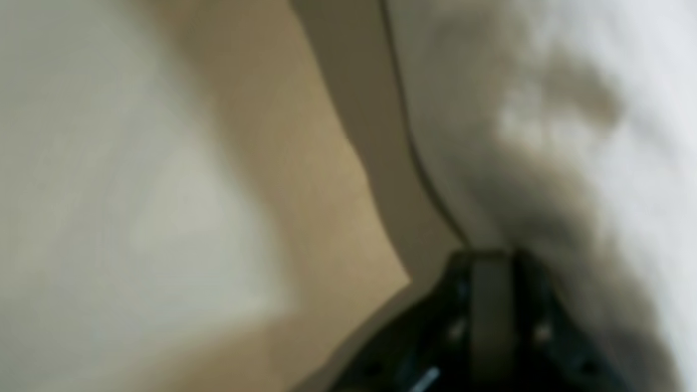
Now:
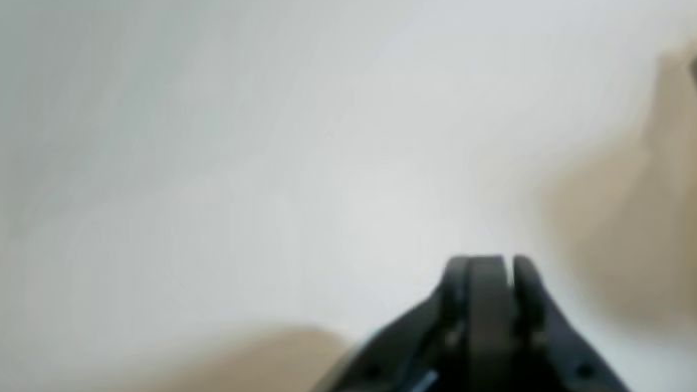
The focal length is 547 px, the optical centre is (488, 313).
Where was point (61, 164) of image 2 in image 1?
out of view
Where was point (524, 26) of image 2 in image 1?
out of view
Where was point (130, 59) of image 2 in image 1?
out of view
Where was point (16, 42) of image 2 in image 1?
out of view
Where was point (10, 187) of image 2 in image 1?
out of view
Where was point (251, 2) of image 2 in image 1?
out of view
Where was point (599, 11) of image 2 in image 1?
out of view
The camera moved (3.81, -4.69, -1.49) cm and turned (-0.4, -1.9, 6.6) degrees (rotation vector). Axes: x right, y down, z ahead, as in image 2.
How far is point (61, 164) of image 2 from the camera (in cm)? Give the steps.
In image 1: out of view, so can't triangulate
Depth by eye ~ 12.3 cm
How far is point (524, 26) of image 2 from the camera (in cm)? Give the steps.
In image 1: out of view, so can't triangulate
Depth by eye ~ 16.4 cm
